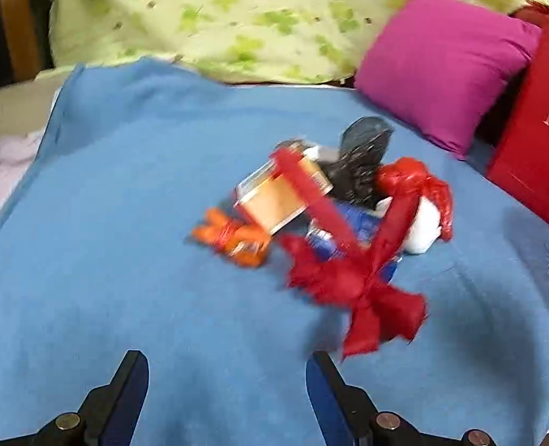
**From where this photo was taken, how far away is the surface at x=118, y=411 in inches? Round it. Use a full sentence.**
Along the camera's viewing axis, the surface at x=118, y=411 is 3 in out.

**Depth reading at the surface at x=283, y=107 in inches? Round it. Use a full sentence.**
In camera coordinates, the surface at x=283, y=107 has a depth of 24 in.

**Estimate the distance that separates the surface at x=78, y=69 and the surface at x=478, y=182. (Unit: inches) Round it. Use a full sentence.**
The surface at x=478, y=182 lies at a distance from the surface at x=78, y=69 of about 32 in.

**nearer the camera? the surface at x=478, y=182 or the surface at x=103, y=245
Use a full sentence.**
In the comparison between the surface at x=478, y=182 and the surface at x=103, y=245, the closer to the camera is the surface at x=103, y=245.

